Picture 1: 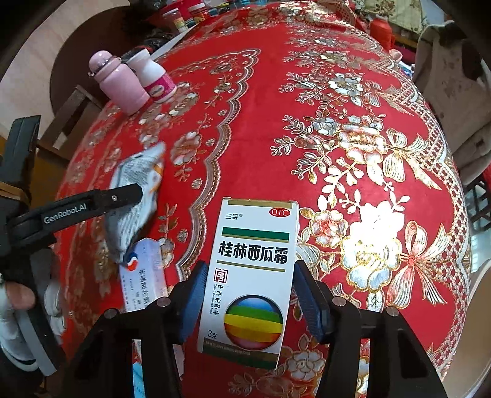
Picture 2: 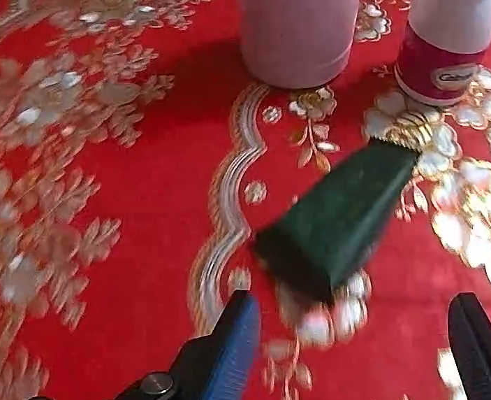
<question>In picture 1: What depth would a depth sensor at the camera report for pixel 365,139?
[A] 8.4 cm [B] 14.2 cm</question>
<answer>[B]</answer>
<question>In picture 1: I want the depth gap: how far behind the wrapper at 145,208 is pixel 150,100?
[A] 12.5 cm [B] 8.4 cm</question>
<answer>[A]</answer>
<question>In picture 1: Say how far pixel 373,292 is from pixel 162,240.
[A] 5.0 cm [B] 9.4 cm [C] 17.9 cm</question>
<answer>[C]</answer>
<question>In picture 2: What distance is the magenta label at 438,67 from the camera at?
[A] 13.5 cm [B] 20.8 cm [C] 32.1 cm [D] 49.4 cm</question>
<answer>[B]</answer>
